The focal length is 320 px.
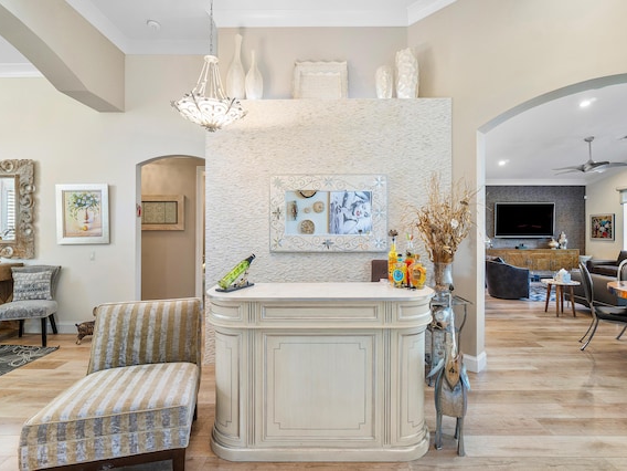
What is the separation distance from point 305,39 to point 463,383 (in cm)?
365

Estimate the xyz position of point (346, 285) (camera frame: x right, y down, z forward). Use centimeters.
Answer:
(23, 35, 228)

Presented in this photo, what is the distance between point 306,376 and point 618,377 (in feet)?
10.6

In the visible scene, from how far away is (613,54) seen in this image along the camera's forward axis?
8.06 ft

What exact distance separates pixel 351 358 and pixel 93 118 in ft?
15.0

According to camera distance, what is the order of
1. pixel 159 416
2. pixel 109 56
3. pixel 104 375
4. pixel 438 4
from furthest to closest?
pixel 109 56, pixel 438 4, pixel 104 375, pixel 159 416

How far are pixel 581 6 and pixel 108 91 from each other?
15.9ft

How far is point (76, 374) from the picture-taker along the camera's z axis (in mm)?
3203

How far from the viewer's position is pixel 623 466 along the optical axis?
1.91 metres

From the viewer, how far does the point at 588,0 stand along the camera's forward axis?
8.39ft

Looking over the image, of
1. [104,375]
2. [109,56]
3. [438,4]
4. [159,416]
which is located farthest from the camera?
[109,56]

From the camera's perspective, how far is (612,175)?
855 centimetres

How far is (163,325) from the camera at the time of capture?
7.54ft

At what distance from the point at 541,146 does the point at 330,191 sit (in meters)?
6.47

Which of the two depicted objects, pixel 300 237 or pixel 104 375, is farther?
pixel 300 237

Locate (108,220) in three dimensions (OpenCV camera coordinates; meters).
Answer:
(-2.70, -0.20, 4.34)

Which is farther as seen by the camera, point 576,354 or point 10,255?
point 10,255

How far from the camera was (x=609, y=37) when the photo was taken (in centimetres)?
247

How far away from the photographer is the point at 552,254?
8.92 m

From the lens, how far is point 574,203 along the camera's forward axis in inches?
372

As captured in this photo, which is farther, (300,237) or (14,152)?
(14,152)

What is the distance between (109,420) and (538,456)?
2.50 metres

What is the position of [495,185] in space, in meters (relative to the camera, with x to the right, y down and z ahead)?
(5.42, -1.50, 9.57)
